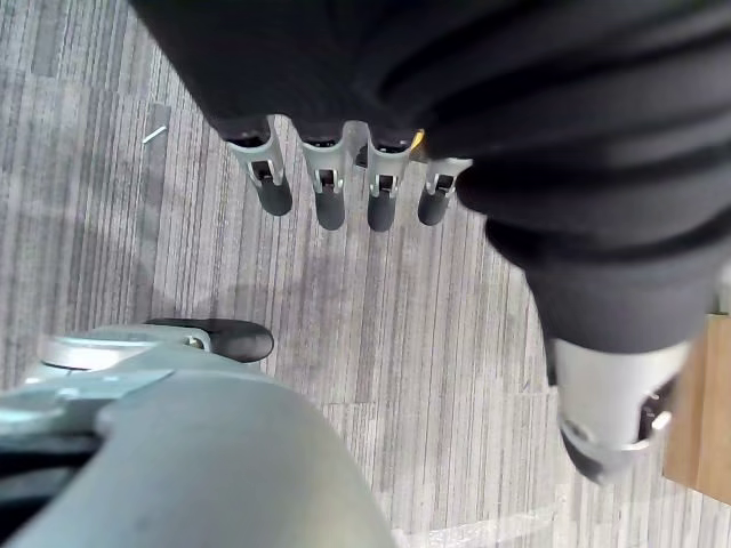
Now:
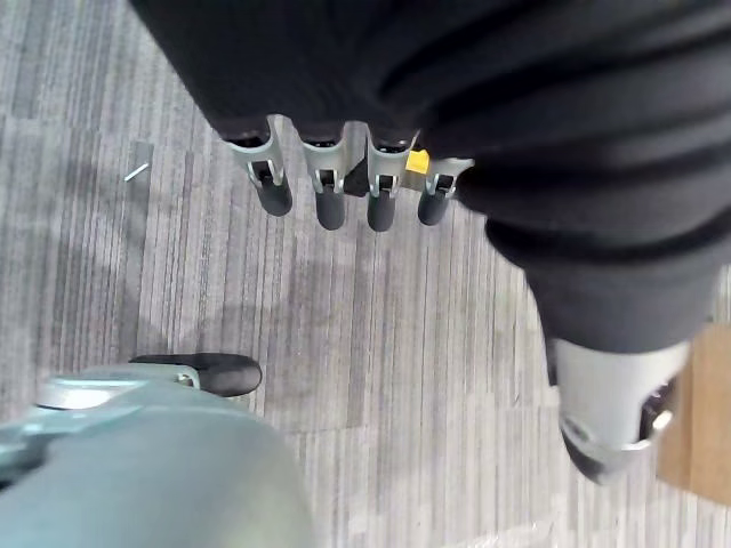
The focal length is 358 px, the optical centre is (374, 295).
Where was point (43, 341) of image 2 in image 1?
[59, 299]
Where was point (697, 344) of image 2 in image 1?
[711, 338]
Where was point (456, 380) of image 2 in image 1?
[465, 362]
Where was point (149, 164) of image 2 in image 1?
[166, 127]
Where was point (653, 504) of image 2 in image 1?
[658, 500]
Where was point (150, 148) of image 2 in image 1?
[167, 111]
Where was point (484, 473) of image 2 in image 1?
[490, 456]
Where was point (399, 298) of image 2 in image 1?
[412, 276]
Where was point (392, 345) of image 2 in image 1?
[403, 323]
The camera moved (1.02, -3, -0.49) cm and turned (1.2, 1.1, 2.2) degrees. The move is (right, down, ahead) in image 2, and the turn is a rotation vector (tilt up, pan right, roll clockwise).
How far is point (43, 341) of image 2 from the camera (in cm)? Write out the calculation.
Match in image 1: (59, 299)
Lens distortion: small
Without the rotation = (59, 299) rotated by (-1.2, -1.1, -2.2) degrees = (47, 319)
Disparity in y = 319 - 341 = -22 px
Pixels from centre = 319 - 295 = 24 px
Depth = (focal length * move down - pixels from centre * move ahead) / disparity = (358 * (-3) - 24 * (-0.49)) / (-22) = (-1074 - (-11.76)) / (-22) = -1062.24 / (-22) = 48.3 cm
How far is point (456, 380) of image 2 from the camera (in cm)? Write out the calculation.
Match in image 1: (465, 362)
Lens distortion: small
Without the rotation = (465, 362) rotated by (-1.2, -1.1, -2.2) degrees = (461, 366)
Disparity in y = 366 - 380 = -14 px
Pixels from centre = 366 - 295 = 71 px
Depth = (focal length * move down - pixels from centre * move ahead) / disparity = (358 * (-3) - 71 * (-0.49)) / (-14) = (-1074 - (-34.79)) / (-14) = -1039.21 / (-14) = 74.2 cm
